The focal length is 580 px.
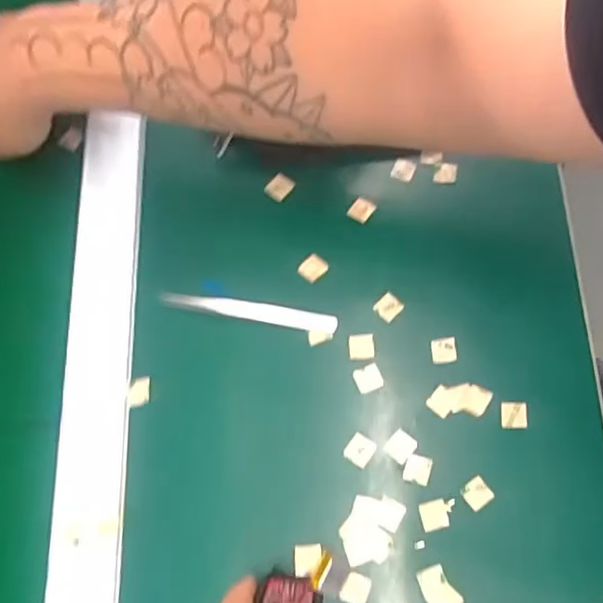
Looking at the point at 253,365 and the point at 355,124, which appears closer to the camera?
the point at 355,124

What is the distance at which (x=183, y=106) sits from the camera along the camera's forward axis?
0.363 metres

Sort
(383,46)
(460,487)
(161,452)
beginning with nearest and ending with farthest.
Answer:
(383,46) → (460,487) → (161,452)

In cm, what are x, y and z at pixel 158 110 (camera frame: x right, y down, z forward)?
(-7.5, -10.2, 37.5)

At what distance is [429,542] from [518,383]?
4.49 inches

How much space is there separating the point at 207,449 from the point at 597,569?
244 millimetres

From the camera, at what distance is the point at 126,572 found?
0.340 metres

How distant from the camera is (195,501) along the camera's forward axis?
0.353 meters

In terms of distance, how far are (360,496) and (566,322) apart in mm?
170

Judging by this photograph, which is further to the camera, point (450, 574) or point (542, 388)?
point (542, 388)

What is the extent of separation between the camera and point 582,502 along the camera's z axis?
30.9 cm

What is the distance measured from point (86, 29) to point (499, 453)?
32.7 cm

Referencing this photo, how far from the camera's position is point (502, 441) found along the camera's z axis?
333 mm

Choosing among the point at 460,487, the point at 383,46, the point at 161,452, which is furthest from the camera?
the point at 161,452

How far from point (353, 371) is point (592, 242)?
0.553 feet

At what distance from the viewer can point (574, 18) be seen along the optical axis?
230 mm

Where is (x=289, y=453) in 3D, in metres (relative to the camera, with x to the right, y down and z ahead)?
(-0.006, 0.095, 0.356)

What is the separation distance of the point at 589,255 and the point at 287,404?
210 millimetres

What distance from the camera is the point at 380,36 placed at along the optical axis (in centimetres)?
29.1

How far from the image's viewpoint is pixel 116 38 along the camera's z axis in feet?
1.180

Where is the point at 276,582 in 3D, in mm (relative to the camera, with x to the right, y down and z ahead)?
(-14, 154, 306)

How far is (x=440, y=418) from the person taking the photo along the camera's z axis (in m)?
0.345

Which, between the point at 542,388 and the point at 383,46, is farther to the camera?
the point at 542,388
